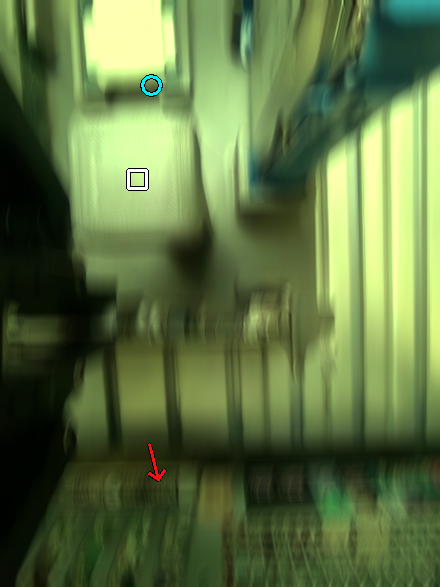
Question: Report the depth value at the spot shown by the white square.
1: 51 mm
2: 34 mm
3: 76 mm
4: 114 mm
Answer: 3

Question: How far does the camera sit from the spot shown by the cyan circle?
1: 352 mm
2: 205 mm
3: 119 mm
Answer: 2

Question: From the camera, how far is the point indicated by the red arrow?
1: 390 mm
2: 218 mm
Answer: 2

